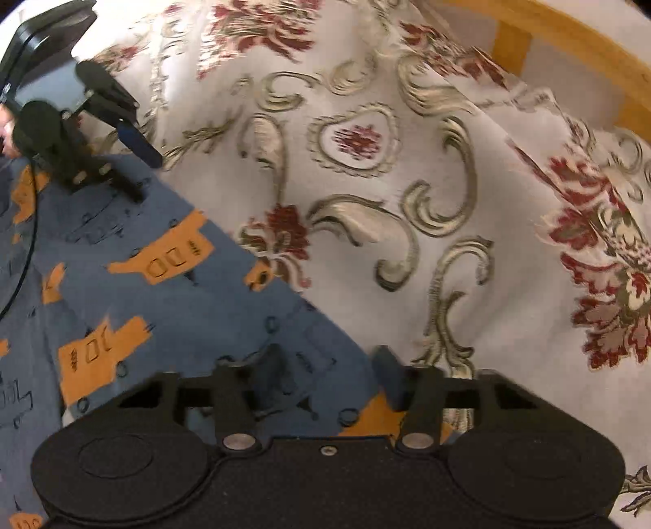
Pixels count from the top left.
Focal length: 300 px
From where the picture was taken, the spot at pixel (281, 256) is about 0.199 meters away.
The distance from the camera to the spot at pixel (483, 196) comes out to 0.149 meters.
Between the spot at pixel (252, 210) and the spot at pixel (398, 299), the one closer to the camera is the spot at pixel (398, 299).
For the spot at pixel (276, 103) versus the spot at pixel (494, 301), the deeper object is the spot at pixel (276, 103).
